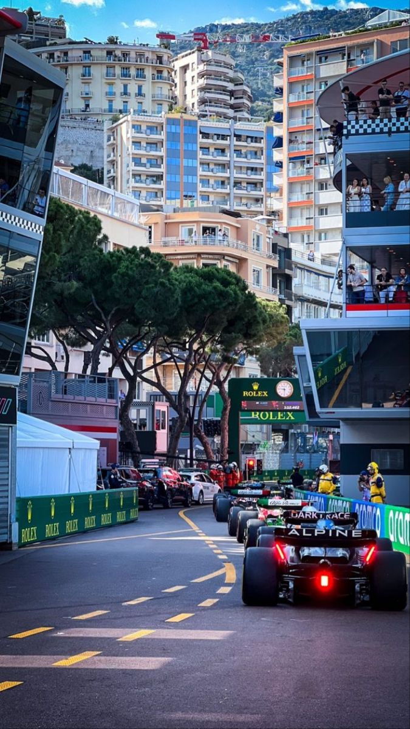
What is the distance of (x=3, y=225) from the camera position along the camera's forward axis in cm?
2644

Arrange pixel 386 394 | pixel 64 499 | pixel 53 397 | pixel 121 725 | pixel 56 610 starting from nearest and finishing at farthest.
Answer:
pixel 121 725, pixel 56 610, pixel 64 499, pixel 386 394, pixel 53 397

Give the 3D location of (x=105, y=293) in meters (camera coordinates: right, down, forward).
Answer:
(-4.84, -3.44, 58.88)

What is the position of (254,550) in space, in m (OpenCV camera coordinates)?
(0.57, 2.16, 14.13)

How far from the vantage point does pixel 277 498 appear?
25125 millimetres

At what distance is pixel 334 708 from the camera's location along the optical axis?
825 centimetres

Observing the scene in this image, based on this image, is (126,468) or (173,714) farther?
(126,468)

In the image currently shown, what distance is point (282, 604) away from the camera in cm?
1484

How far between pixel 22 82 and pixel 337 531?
1535 centimetres

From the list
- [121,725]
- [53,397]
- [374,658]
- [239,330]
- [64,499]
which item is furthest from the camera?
[239,330]

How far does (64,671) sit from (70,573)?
33.1ft

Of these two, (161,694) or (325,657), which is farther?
(325,657)

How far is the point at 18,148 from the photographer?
88.6 feet

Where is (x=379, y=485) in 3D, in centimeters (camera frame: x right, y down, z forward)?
(391, 272, 2720)

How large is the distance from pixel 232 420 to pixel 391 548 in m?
60.9

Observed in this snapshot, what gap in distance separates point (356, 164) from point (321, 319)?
656 centimetres

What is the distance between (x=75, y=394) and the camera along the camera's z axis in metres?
58.7

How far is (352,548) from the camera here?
14.7 m

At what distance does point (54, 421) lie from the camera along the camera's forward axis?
187ft

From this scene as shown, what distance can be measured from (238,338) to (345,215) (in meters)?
25.0

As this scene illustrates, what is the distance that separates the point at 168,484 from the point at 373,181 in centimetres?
1489

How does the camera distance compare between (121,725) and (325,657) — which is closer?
(121,725)

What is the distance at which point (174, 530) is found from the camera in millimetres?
33281
